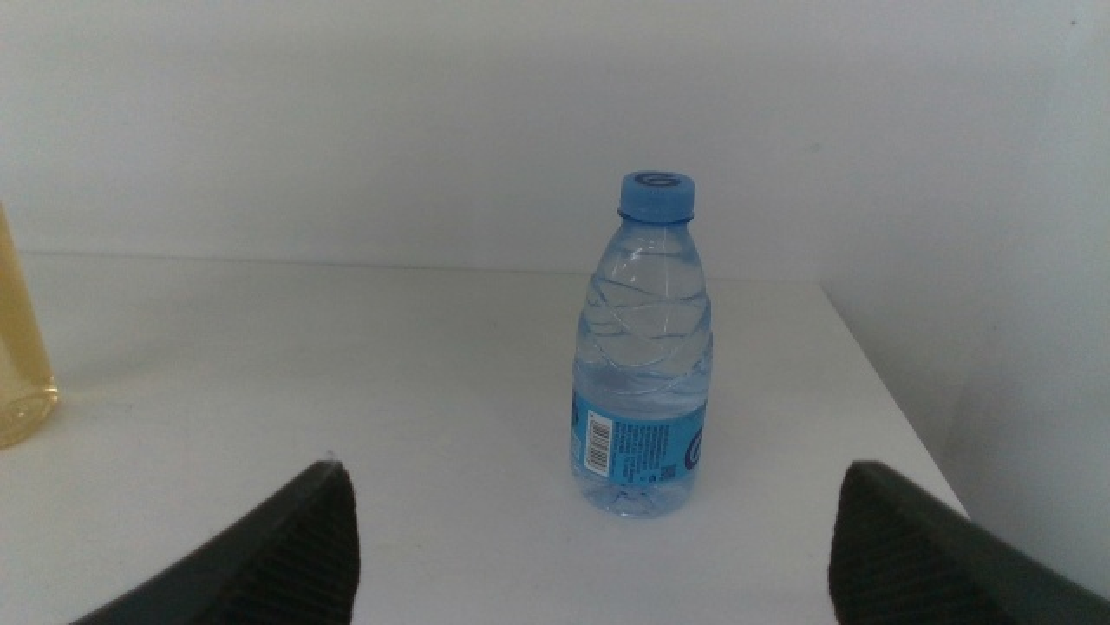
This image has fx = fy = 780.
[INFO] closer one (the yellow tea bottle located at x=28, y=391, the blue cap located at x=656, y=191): blue cap
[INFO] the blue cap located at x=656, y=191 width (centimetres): 3
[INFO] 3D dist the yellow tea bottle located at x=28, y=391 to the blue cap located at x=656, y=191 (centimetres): 36
